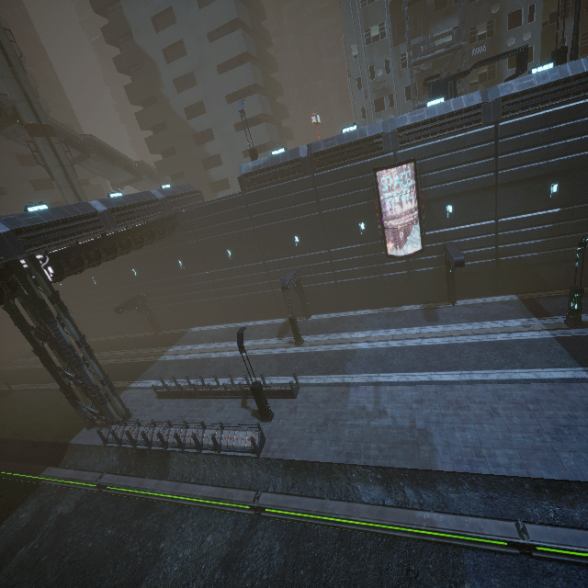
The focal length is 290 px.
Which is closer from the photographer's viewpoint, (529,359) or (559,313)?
(529,359)

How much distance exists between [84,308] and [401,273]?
36153 millimetres

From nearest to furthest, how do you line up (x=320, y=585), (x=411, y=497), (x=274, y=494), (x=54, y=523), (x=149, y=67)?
1. (x=320, y=585)
2. (x=411, y=497)
3. (x=274, y=494)
4. (x=54, y=523)
5. (x=149, y=67)

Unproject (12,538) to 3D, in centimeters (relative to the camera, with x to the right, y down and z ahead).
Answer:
(-1474, 1282, 1539)

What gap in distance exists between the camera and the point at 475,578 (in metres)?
9.66

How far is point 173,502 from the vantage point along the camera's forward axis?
48.4 ft

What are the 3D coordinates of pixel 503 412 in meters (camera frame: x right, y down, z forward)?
(9.72, 5.47, 13.61)

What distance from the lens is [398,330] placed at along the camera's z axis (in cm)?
2181

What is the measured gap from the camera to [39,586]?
1288 centimetres

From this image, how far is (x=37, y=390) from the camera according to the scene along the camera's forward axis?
28109mm

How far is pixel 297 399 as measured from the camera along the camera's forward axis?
17.9 metres

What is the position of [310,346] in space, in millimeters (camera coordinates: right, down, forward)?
(1251, 4110, 22875)

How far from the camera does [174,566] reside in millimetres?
12258

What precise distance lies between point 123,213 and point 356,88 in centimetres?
2890

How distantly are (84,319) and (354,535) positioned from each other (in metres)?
38.1

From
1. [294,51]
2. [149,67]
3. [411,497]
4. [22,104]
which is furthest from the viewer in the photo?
[294,51]

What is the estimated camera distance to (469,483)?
11.6 meters

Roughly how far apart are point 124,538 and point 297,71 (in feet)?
238

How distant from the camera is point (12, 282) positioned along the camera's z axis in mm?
14836

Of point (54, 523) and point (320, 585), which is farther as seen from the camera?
point (54, 523)

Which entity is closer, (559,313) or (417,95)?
(559,313)

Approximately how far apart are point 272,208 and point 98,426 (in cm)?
2044

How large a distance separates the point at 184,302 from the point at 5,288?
16.8 m
